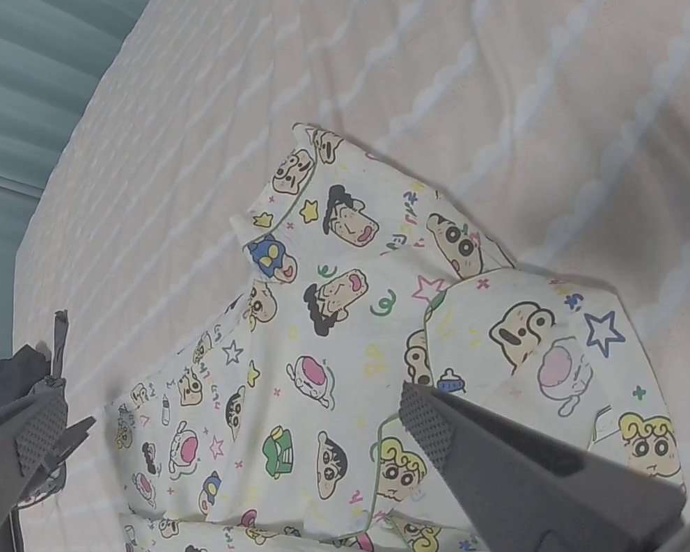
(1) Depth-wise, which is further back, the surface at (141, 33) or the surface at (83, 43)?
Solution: surface at (83, 43)
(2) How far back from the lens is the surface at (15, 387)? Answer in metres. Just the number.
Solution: 0.587
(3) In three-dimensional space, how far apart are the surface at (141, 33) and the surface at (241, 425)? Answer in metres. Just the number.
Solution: 1.018
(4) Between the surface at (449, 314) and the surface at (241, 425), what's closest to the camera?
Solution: surface at (449, 314)
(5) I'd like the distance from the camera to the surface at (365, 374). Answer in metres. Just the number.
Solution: 0.277
